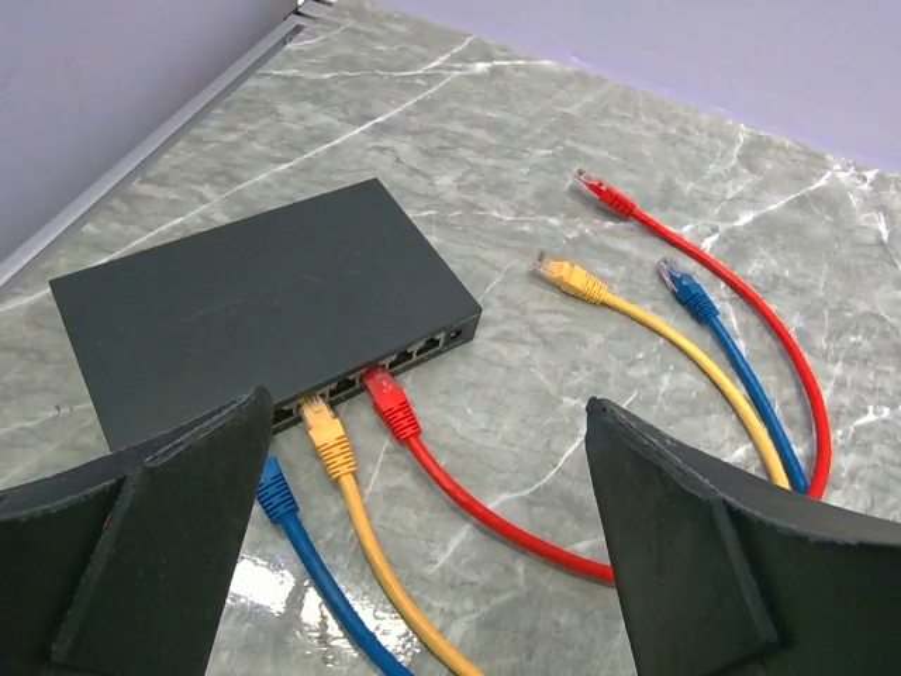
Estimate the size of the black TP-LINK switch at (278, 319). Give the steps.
Real size ≈ 15.8 cm
Opposite edges: (85, 381), (447, 265)
Apparent size = √((447 − 85)² + (381 − 265)²) = 380 px
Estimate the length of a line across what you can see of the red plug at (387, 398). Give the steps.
Real size ≈ 3.5 cm
Opposite edges: (373, 367), (407, 440)
Apparent size = √((407 − 373)² + (440 − 367)²) = 81 px
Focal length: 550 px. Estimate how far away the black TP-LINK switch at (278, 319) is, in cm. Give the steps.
Distance from the camera = focal length × real size ÷ apparent size = 550 × 15.8 ÷ 380 = 22.9 cm
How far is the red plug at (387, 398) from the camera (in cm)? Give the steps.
Distance from the camera = focal length × real size ÷ apparent size = 550 × 3.5 ÷ 81 = 23.8 cm
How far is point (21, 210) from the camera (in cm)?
29.0
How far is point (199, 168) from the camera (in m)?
0.316
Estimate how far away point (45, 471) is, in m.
0.211
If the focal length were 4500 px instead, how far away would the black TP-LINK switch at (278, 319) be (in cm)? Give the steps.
Distance from the camera = focal length × real size ÷ apparent size = 4500 × 15.8 ÷ 380 = 187.1 cm
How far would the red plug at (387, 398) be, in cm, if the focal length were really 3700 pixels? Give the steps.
Distance from the camera = focal length × real size ÷ apparent size = 3700 × 3.5 ÷ 81 = 159.9 cm
